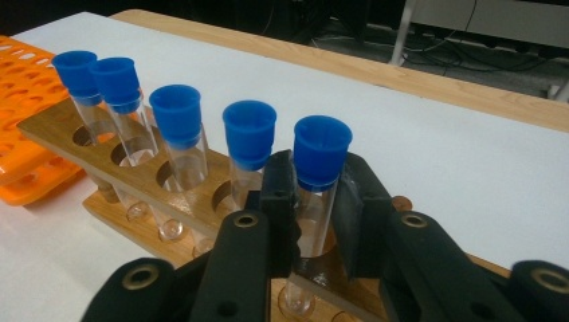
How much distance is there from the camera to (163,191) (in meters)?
0.120

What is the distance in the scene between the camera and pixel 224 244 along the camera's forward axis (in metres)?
0.062

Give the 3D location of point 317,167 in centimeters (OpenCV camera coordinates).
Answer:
(0.9, 0.2, 7.5)

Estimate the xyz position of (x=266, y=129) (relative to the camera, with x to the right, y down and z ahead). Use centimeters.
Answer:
(-0.5, -0.9, 8.1)

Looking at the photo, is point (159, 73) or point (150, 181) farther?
point (159, 73)

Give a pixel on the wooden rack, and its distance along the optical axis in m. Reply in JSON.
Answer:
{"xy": [154, 195], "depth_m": 0.119}

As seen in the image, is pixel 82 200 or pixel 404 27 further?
pixel 404 27

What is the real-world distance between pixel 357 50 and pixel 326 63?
154.4 centimetres

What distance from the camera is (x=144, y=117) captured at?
13.1cm

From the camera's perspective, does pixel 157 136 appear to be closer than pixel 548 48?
Yes

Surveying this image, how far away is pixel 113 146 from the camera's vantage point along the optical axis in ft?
0.456

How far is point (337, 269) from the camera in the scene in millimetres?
87

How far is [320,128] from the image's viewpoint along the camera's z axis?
2.97 inches

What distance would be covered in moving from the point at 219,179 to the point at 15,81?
0.270m

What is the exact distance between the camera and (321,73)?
355mm

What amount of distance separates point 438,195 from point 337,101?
0.463ft

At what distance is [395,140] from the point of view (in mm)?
266

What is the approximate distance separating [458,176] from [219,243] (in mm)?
231
